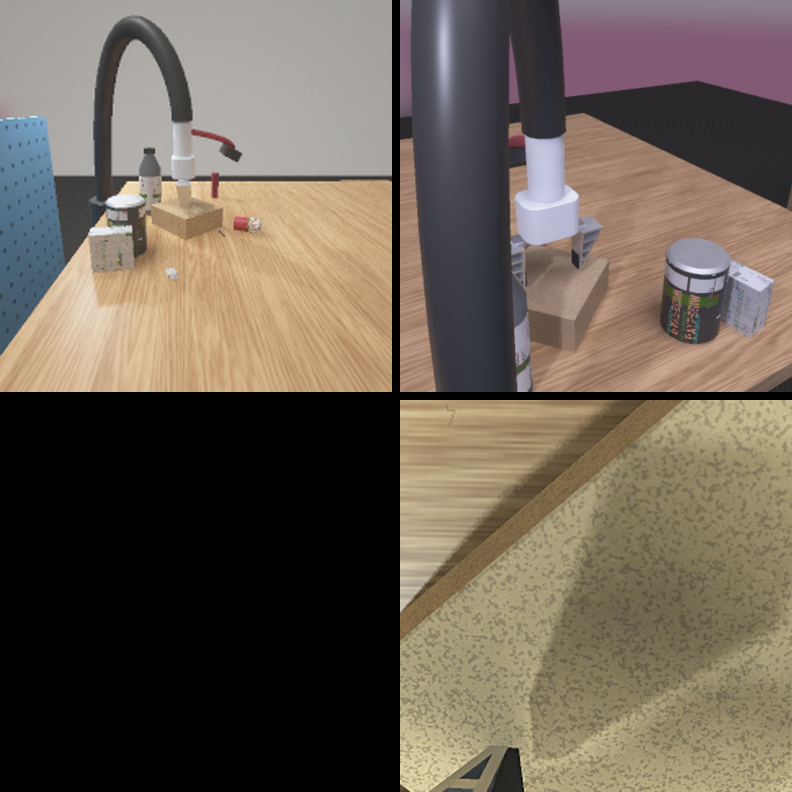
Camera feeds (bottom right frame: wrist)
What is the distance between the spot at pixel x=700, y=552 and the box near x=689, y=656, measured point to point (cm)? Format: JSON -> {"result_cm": 2.5}
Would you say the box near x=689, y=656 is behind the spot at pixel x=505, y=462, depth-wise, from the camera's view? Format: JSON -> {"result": false}
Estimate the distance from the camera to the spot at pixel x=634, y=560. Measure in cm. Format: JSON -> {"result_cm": 12.8}
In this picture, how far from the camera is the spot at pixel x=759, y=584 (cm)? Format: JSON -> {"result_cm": 12.6}
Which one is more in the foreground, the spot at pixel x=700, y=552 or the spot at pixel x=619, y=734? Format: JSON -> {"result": "spot at pixel x=700, y=552"}
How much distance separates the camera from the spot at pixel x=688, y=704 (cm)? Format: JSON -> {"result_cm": 14.2}
